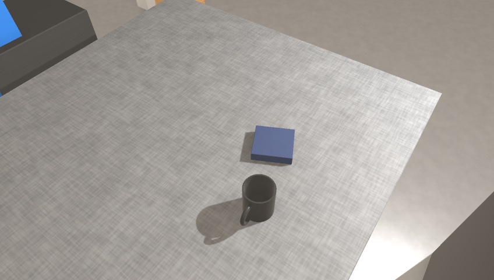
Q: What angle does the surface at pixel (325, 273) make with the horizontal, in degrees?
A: about 0°
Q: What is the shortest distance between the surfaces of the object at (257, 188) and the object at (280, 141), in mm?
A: about 94 millimetres
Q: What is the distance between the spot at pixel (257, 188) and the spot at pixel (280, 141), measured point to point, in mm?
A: about 152 millimetres
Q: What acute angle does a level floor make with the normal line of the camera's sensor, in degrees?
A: about 50°
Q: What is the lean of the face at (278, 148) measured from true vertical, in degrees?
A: about 90°
